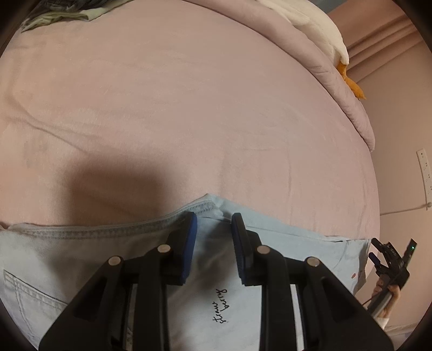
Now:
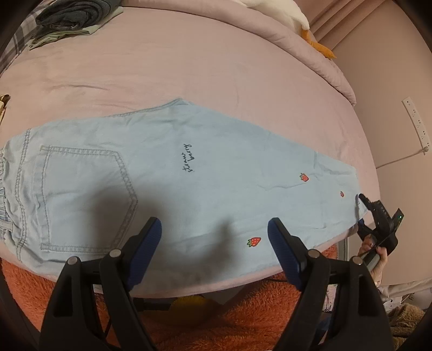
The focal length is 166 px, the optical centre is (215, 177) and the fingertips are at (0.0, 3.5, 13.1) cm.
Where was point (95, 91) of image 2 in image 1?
[63, 149]
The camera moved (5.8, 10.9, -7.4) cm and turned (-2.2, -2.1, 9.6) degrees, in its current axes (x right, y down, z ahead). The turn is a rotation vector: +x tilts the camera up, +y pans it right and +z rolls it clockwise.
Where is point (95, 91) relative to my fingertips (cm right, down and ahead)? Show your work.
Match in image 1: (63, 149)
Lens distortion: too large to triangulate
Depth by eye ≈ 15.5 cm
Right of the camera ≈ -16.0 cm
Down from the camera ≈ -11.4 cm
Offset = (right, down, depth) − fingertips = (-16.0, -11.4, 15.5) − (0.0, 3.5, 13.1) = (-16.0, -14.9, 2.4) cm
Between the fingers? no
